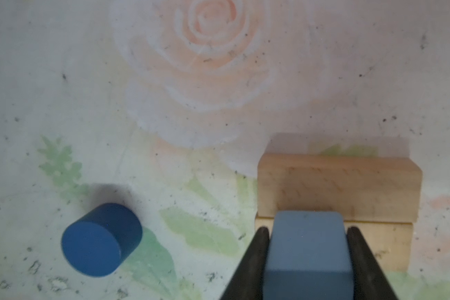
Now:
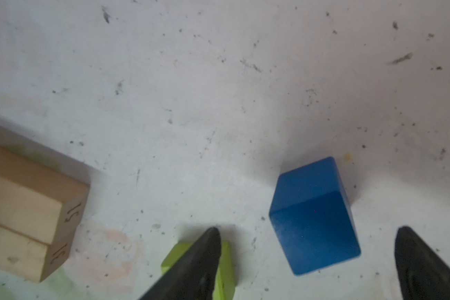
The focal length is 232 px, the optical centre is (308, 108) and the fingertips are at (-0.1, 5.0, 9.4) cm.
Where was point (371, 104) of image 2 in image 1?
out of view
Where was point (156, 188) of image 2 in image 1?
out of view
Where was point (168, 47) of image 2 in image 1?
out of view
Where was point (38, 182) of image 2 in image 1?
[385, 164]
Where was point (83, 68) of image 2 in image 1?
[384, 38]
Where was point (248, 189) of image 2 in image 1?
out of view
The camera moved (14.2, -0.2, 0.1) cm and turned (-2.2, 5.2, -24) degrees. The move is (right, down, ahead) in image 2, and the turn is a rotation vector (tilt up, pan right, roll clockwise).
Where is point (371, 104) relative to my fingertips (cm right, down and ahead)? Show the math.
Match in image 1: out of view, so can't triangulate
Estimated depth: about 11.1 cm
Right of the camera = (x - centre x) * depth / focal length = (371 - 308) * 11.1 / 232 = 3.0 cm
Down from the camera = (y - centre y) * depth / focal length = (104 - 108) * 11.1 / 232 = -0.2 cm
Offset = (right, down, depth) - fingertips = (3.0, -0.2, 11.1) - (-0.1, 5.0, 9.4) = (3.1, -5.2, 1.7) cm
Would the fingertips close on that exact spot? no
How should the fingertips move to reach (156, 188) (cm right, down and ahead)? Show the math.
Match in image 1: out of view, so can't triangulate
Estimated depth: about 12.1 cm
Right of the camera: about -7.9 cm
Down from the camera: about 3.9 cm
Offset = (right, down, depth) - fingertips = (-7.9, 3.9, 12.1) - (-0.1, 5.0, 9.4) = (-7.8, -1.1, 2.7) cm
Would the fingertips close on that exact spot? no
